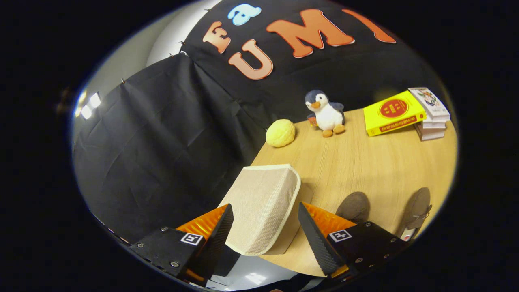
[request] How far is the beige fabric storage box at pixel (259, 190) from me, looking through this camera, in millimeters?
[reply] About 308 millimeters from the camera.
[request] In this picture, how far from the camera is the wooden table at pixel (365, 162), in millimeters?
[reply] Maybe 346 millimeters.
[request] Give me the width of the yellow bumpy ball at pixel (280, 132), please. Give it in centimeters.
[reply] About 15.9 centimeters across.
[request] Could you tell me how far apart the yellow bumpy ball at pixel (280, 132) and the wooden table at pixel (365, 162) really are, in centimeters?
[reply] They're about 43.7 centimeters apart.
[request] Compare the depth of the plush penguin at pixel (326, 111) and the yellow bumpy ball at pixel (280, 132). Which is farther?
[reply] The yellow bumpy ball is the farther one.
